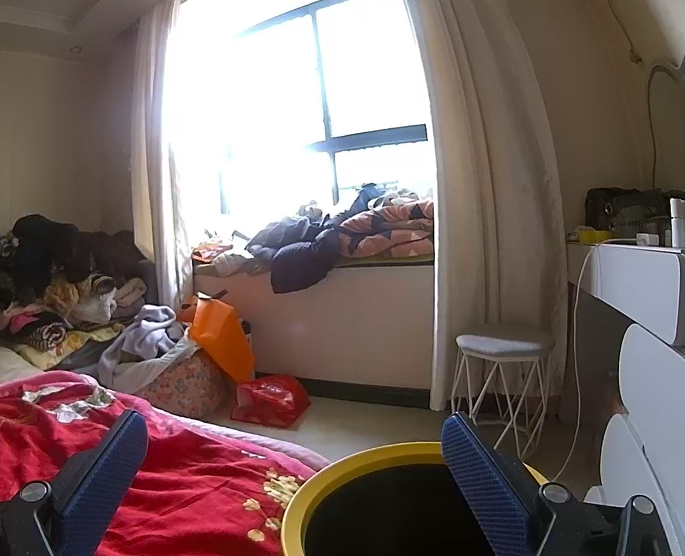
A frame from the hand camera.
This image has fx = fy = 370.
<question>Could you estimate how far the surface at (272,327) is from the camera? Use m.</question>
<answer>It's 1.839 m away.</answer>
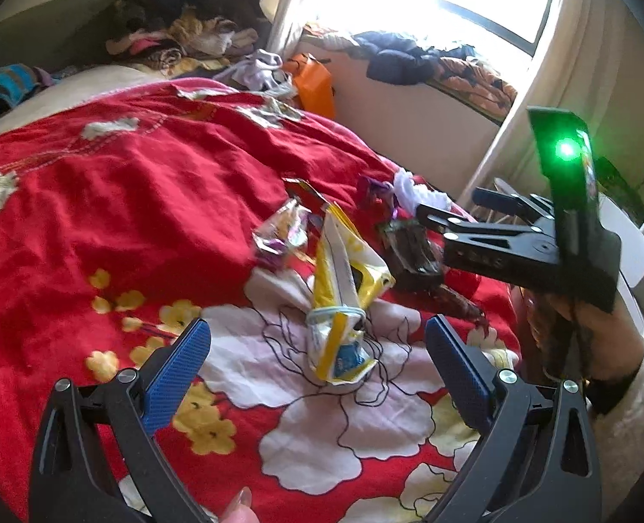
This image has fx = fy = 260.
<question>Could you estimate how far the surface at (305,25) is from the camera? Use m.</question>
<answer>It's 1.301 m away.</answer>
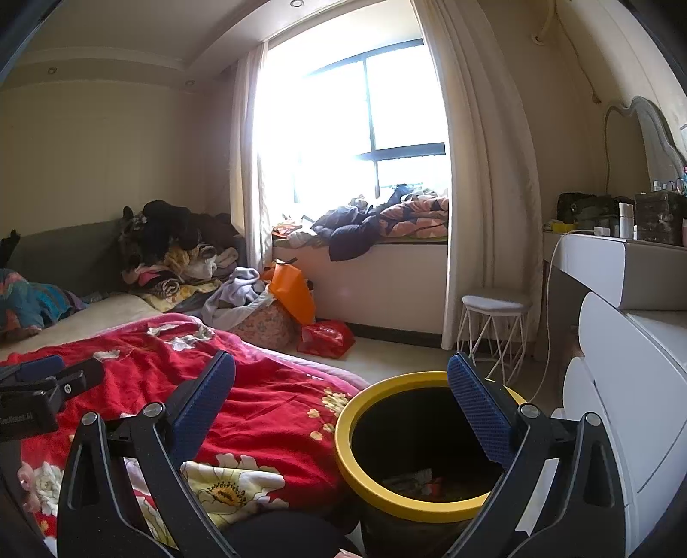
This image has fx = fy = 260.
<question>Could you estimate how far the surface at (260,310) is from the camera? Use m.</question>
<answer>It's 1.566 m away.</answer>
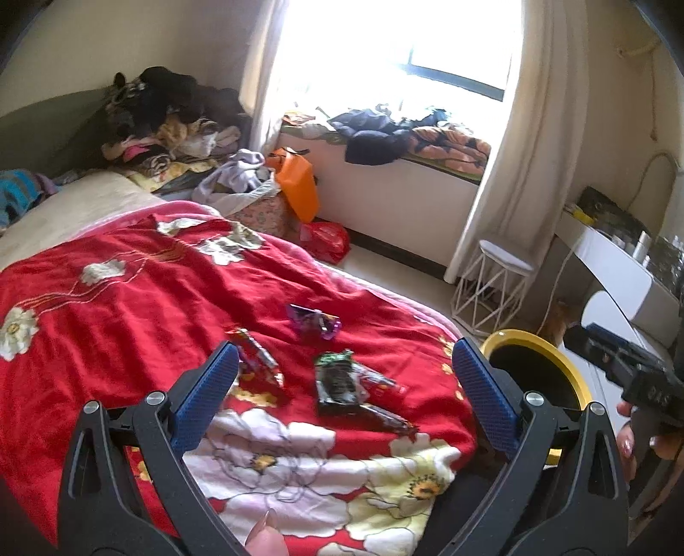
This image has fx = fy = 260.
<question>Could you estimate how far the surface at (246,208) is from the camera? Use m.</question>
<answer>It's 1.348 m away.</answer>
